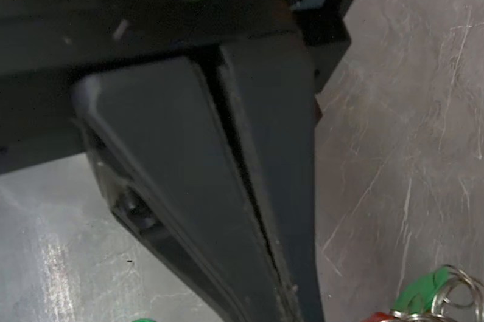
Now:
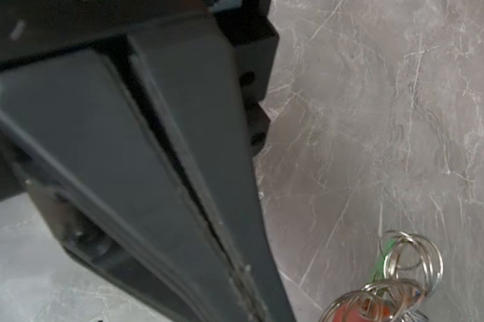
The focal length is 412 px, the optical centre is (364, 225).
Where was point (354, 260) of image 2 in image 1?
[377, 232]
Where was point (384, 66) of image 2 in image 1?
[429, 36]
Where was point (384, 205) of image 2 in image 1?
[413, 181]
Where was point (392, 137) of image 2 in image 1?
[429, 113]
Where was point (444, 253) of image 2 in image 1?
[465, 237]
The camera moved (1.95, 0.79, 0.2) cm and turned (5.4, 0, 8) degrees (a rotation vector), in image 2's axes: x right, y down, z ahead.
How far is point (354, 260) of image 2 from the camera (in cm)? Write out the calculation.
Match in image 1: (377, 232)
Lens distortion: small
With the camera's turn undone = (377, 232) rotated by (-5.4, 0, -8) degrees = (381, 269)
Shift in x = 381 - 354 = 27 px
Pixels from centre = 381 - 364 = 17 px
Depth = (focal length * move right - pixels from centre * move ahead) / shift = (412 * 1.95 - 17 * 0.2) / 27 = (803.4 - 3.4) / 27 = 800 / 27 = 29.6 cm
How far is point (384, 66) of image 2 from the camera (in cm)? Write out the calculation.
Match in image 1: (429, 36)
Lens distortion: small, but non-square pixels can throw off triangulation
Depth ≈ 37.5 cm
